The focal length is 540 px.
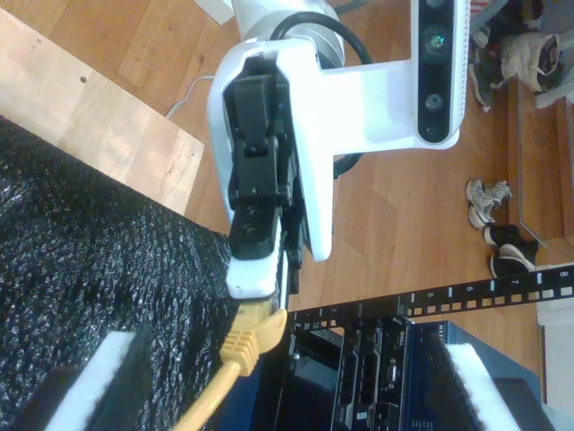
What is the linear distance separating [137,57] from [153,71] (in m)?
0.063

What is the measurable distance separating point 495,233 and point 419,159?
0.668 m

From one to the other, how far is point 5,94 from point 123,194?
0.181 meters

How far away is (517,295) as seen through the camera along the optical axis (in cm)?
50.9

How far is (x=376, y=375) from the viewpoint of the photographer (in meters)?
0.555

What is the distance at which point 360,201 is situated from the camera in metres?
2.244

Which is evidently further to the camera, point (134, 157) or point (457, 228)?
point (457, 228)

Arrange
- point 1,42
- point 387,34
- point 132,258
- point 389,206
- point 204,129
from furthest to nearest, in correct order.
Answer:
point 387,34
point 389,206
point 204,129
point 1,42
point 132,258

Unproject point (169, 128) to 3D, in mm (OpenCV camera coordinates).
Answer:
(-167, -114, 736)

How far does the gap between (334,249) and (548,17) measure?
2.303 m

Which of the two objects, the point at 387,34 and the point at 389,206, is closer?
the point at 389,206

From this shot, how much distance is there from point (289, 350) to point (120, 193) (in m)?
0.306

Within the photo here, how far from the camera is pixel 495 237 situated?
2.955 m

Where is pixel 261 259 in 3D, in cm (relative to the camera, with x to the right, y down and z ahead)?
(-1.4, 1.9, 23.1)

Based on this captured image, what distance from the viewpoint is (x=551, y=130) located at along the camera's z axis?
11.088 feet

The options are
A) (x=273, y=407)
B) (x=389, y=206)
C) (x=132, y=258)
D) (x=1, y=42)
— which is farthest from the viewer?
(x=389, y=206)

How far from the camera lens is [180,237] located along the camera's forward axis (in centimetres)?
59.2

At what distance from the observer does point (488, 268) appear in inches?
115.74

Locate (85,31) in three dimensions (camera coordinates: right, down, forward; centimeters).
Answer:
(-59.9, -52.4, 158.7)

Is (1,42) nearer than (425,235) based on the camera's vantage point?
Yes

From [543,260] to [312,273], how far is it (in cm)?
177.6

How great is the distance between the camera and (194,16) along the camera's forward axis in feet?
6.239

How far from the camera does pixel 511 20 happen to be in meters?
3.357
